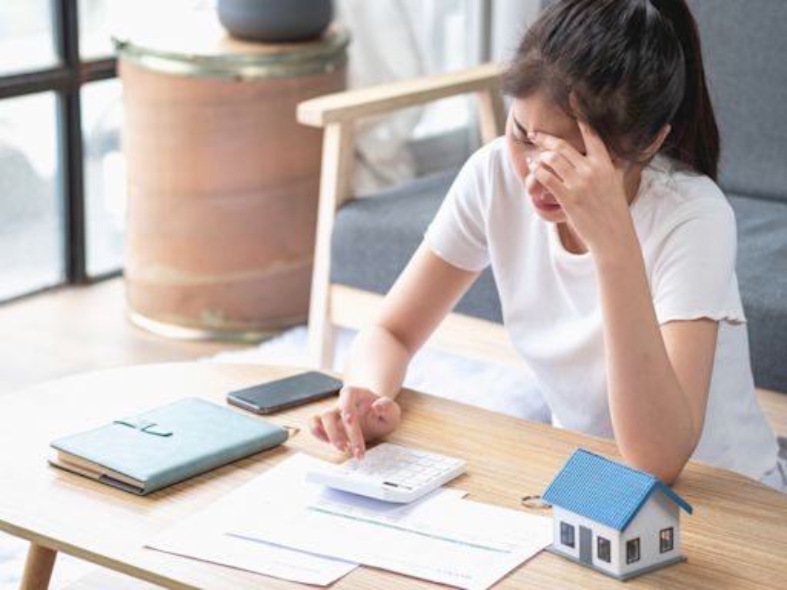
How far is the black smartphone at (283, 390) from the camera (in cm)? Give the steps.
Opposite edges: (235, 406), (339, 380)
True span across the line of sight ~ 14.8 cm
Apparent span = sqrt((339 - 235)**2 + (406 - 380)**2) = 107 px
Focal length ~ 2160 px
Depth = focal length * true span / apparent span = 2160 * 14.8 / 107 = 298.8 cm
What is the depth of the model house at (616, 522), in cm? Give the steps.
Opposite edges: (540, 495), (682, 551)
True span across the line of sight ~ 17.5 cm
Apparent span = sqrt((682 - 540)**2 + (551 - 495)**2) = 153 px
Depth = focal length * true span / apparent span = 2160 * 17.5 / 153 = 247.1 cm
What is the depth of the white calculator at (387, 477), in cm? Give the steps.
Opposite edges: (308, 478), (466, 466)
True span across the line of sight ~ 19.7 cm
Apparent span = sqrt((466 - 308)**2 + (478 - 466)**2) = 158 px
Depth = focal length * true span / apparent span = 2160 * 19.7 / 158 = 269.3 cm
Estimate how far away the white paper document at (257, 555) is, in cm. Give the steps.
Opposite edges: (172, 526), (355, 568)
True span across the line of sight ~ 21.9 cm
Apparent span = sqrt((355 - 172)**2 + (568 - 526)**2) = 188 px
Depth = focal length * true span / apparent span = 2160 * 21.9 / 188 = 251.6 cm
